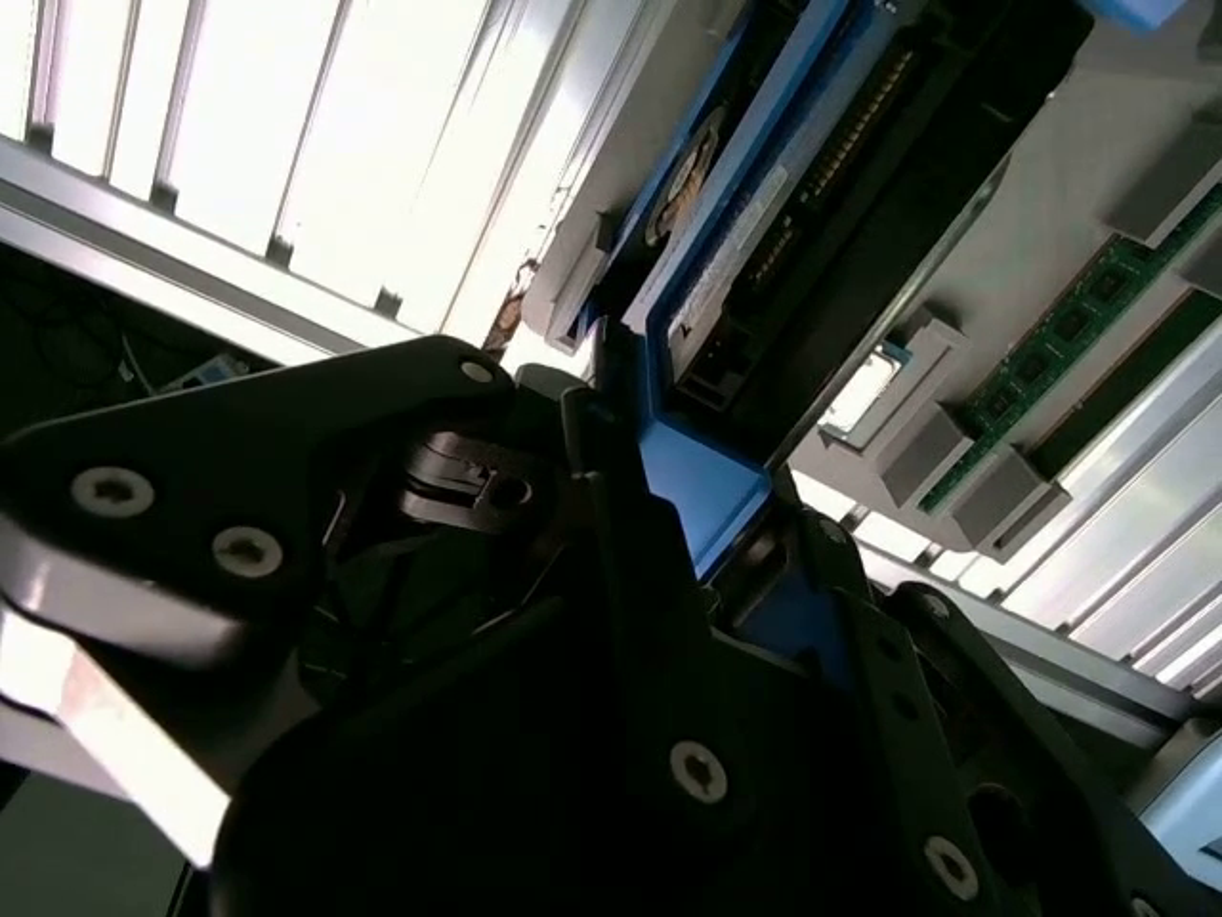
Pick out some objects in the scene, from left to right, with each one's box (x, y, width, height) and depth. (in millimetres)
- green RAM module: [920, 185, 302, 327], 229 mm
- green RAM module: [1027, 288, 195, 192], 244 mm

